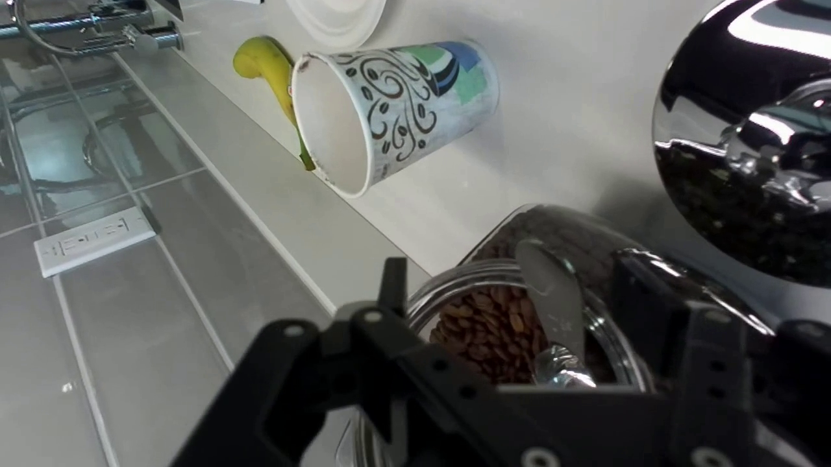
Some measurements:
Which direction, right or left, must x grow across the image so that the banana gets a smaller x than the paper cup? right
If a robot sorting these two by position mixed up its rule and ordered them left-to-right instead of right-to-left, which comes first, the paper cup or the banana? the banana
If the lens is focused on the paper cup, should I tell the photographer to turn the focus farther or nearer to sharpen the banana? farther
